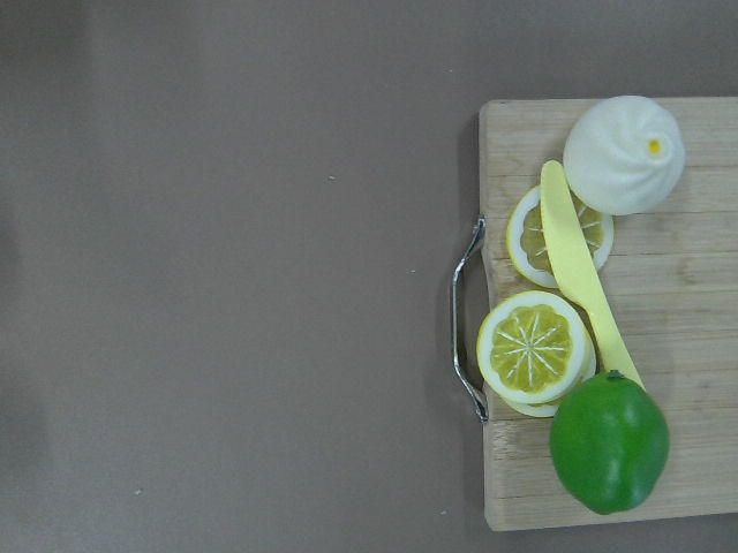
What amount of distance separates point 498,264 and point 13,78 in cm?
27.8

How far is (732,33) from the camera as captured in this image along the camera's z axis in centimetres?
30.8

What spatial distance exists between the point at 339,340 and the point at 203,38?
180 millimetres

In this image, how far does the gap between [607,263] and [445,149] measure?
10.9cm

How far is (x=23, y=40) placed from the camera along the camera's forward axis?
28.2 centimetres

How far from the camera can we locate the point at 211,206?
294 millimetres

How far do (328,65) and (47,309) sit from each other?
20.3 centimetres

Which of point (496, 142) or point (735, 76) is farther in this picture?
point (735, 76)

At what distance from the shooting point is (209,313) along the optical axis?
29.6 centimetres

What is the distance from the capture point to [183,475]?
299mm

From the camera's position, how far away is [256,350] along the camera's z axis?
29.8cm

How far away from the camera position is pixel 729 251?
0.299 meters

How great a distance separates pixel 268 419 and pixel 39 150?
19.1cm

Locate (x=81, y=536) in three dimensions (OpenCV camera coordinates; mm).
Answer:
(-160, 144, 297)

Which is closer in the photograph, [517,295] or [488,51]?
[517,295]

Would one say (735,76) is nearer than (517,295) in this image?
No

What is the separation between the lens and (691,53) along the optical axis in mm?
307

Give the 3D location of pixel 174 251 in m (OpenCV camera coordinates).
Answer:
(-0.106, -0.015, 0.293)

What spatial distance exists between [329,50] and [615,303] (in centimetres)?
21.1

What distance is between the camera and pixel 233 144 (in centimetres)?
29.3

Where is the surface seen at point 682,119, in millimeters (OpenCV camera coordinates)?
(172, -88, 293)
